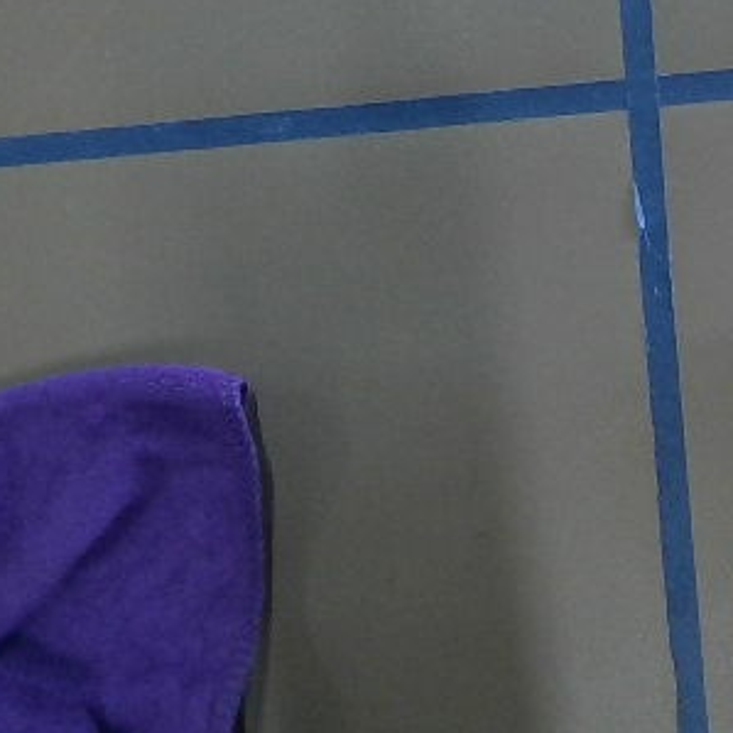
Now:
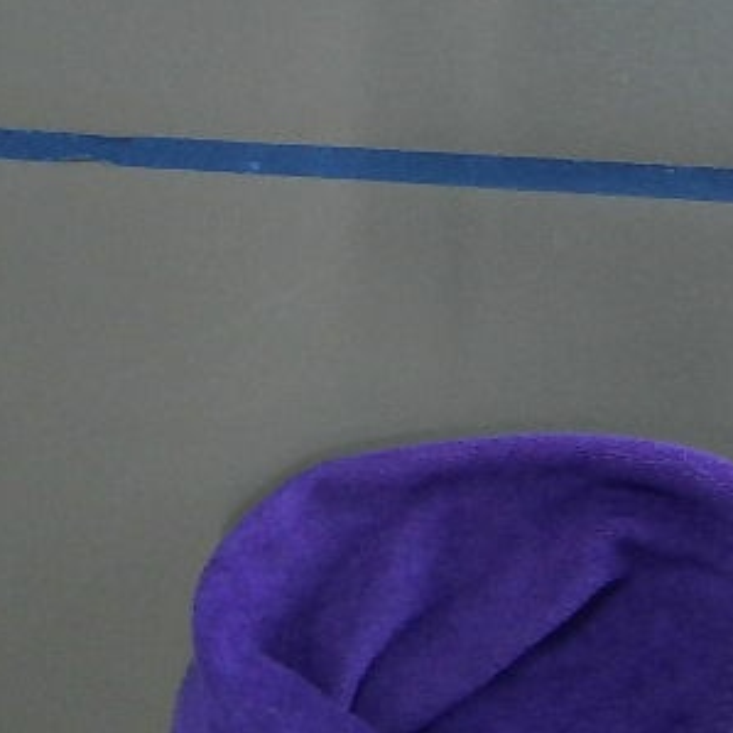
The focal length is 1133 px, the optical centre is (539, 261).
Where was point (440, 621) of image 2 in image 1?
[10, 546]
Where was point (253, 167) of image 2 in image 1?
out of view
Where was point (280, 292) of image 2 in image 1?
out of view
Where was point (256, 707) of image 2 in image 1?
out of view
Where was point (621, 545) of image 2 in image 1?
[146, 456]
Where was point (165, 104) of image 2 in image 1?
out of view
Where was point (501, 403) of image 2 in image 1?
[41, 352]
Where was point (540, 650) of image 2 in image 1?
[98, 556]
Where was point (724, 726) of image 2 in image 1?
[253, 593]
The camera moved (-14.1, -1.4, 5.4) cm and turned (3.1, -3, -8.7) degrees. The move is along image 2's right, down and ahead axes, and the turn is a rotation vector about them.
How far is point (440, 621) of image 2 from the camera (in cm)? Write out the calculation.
Same point in image 1: (10, 546)
Lens distortion: small
Without the rotation = (10, 546) rotated by (-3.1, 3, 8.7) degrees = (33, 526)
Parallax in x = 33 - 440 = -407 px
Pixels from centre = 33 - 539 = -506 px
Depth = (focal length * move right - pixels from centre * move ahead) / parallax = (1133 * (-14.1) - (-506) * 5.4) / (-407) = (-15975.3 - (-2732.4)) / (-407) = -13242.9 / (-407) = 32.5 cm
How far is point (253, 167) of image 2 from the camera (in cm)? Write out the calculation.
Same point in image 1: out of view, so can't triangulate
Depth by eye ~ 35.1 cm
